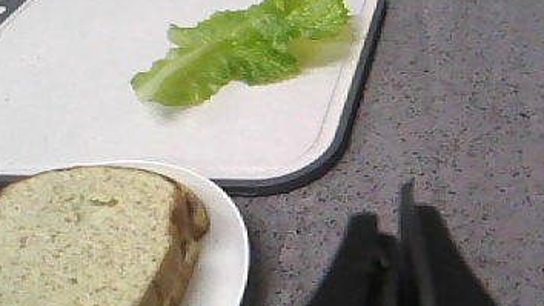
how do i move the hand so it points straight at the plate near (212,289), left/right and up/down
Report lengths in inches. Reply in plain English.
Adjust 3.2 in to the left and 5.9 in down.
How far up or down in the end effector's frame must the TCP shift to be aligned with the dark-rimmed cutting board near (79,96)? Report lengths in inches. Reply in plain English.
For the arm to point straight at the dark-rimmed cutting board near (79,96), its up/down shift in the end effector's frame is 5.1 in down.
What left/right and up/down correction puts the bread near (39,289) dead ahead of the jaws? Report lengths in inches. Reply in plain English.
Shift it 5.9 in to the left and 5.3 in down.
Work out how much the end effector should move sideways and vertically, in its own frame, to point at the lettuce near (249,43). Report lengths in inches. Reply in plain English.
The sideways and vertical offset from the gripper's axis to the lettuce near (249,43) is 3.8 in to the left and 3.9 in down.
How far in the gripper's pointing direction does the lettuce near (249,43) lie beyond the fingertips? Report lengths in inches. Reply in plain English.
About 15.3 in.
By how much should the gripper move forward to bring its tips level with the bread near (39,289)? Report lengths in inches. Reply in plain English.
6.8 in ahead.
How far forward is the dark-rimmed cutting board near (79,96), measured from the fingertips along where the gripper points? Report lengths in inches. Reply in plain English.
14.7 in in the pointing direction.
